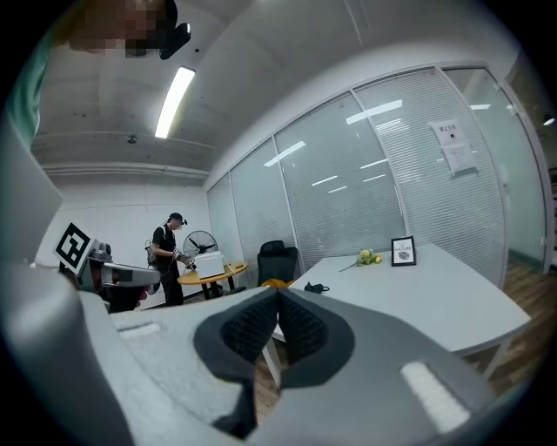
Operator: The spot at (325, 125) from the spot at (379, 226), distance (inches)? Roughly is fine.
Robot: 46
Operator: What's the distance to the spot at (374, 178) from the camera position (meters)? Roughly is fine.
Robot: 0.98
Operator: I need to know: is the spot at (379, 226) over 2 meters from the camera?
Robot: No
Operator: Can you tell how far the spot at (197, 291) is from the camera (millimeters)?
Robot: 2510
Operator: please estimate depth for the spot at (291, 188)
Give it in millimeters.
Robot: 1526
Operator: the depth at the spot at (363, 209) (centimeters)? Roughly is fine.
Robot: 107
